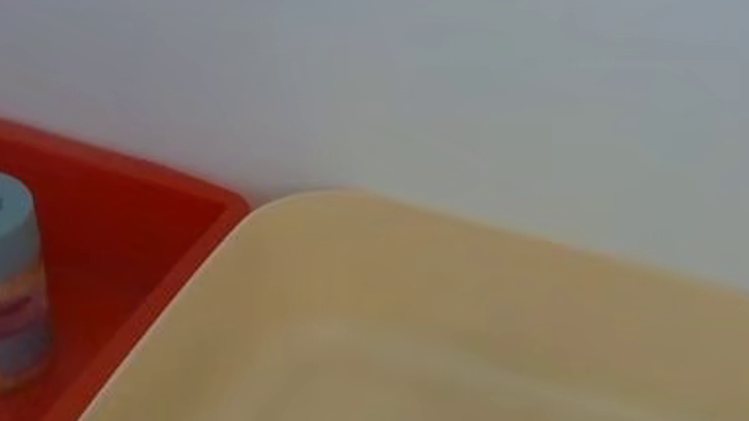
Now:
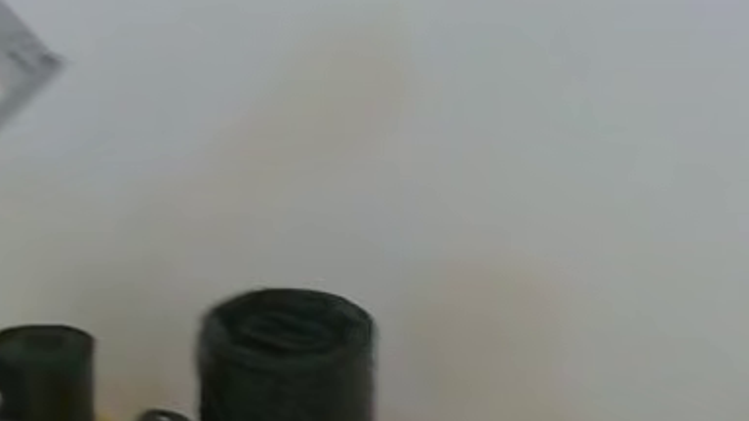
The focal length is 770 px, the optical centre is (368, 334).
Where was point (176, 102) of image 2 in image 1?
out of view
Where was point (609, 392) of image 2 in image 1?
out of view
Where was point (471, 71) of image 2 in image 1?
out of view
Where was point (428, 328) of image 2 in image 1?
out of view
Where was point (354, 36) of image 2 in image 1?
out of view
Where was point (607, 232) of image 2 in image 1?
out of view
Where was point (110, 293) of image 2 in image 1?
out of view
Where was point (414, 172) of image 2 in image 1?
out of view
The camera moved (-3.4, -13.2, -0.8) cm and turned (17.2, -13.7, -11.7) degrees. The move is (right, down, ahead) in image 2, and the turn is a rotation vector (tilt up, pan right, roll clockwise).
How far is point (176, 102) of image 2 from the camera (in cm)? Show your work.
Same point in image 1: out of view, so can't triangulate
Depth by eye ≈ 37.8 cm
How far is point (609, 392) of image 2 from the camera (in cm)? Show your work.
Same point in image 1: out of view, so can't triangulate
Depth by eye ≈ 29.7 cm
